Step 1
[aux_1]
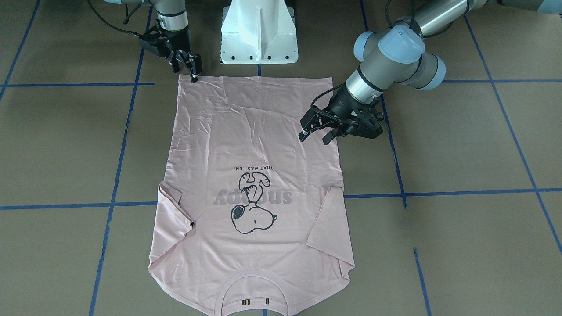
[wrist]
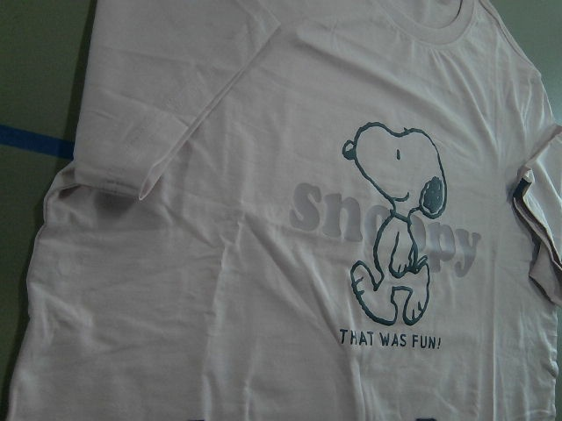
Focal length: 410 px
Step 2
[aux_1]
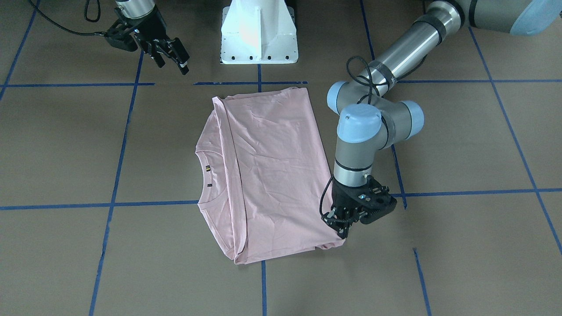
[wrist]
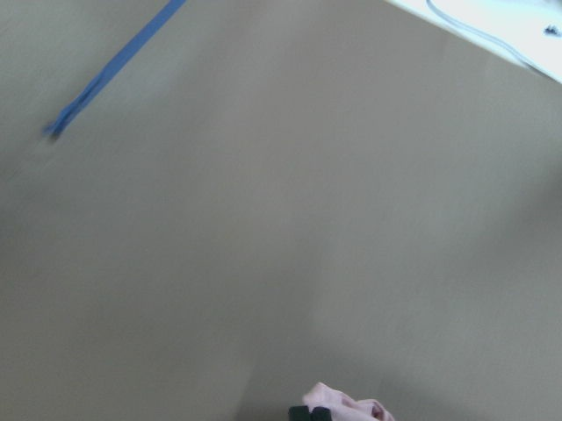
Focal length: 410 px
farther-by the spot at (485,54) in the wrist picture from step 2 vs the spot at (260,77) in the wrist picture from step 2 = 5 cm
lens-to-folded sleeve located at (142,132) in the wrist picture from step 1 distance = 24 cm
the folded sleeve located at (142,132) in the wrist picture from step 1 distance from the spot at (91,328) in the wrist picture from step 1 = 12 cm
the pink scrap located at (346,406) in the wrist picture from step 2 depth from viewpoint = 18 cm
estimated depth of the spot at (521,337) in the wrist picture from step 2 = 24 cm
